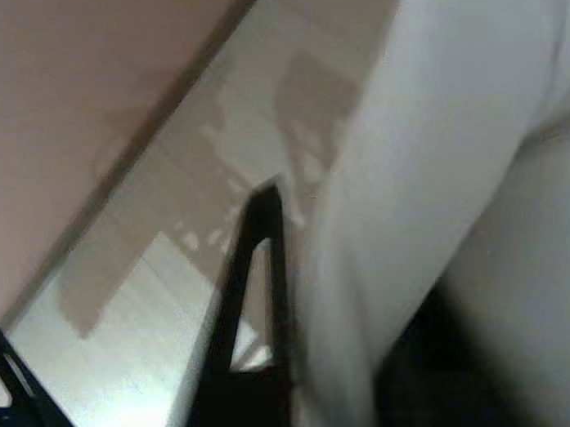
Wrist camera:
(1) Between the spot at pixel (x=53, y=149) and the spot at pixel (x=323, y=104), which is nearer the lens?
Solution: spot at pixel (x=53, y=149)
(2) Depth of the spot at pixel (x=325, y=38) from the viewer? Give it in mm. Digits only.
Solution: 1025
(3) Seen from the camera, which is farther off, the spot at pixel (x=249, y=30) or the spot at pixel (x=162, y=15)?
Solution: spot at pixel (x=249, y=30)
(4) What's the camera's distance to the spot at pixel (x=222, y=163)? Give it in mm. Digits only.
Solution: 1108
(5) what's the real distance the spot at pixel (x=249, y=30) to the spot at pixel (x=162, y=15)
Give it in mm. Digits only.
Solution: 245
